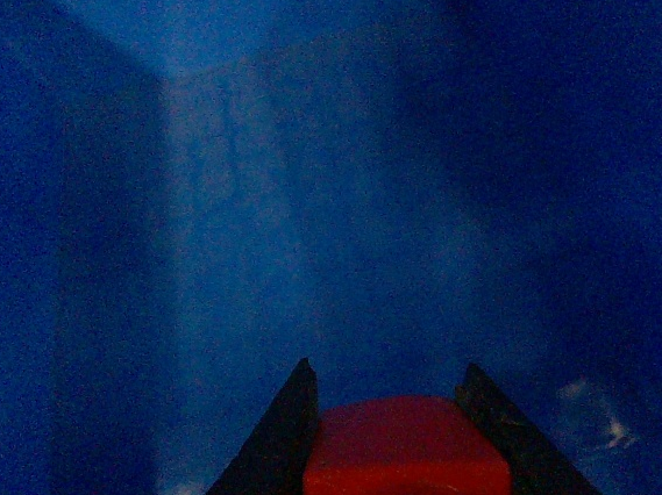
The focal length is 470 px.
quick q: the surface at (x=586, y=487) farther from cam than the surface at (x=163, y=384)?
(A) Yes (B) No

B

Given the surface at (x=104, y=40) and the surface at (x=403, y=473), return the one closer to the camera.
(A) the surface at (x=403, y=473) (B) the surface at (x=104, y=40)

A

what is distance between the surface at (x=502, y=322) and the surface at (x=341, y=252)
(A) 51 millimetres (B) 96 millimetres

B

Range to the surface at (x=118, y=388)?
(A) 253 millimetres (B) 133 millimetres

A

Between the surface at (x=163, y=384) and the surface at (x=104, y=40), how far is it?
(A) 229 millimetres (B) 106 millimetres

A

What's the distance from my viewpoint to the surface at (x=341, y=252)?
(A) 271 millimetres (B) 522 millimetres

A

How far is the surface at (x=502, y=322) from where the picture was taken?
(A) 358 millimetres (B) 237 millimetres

B

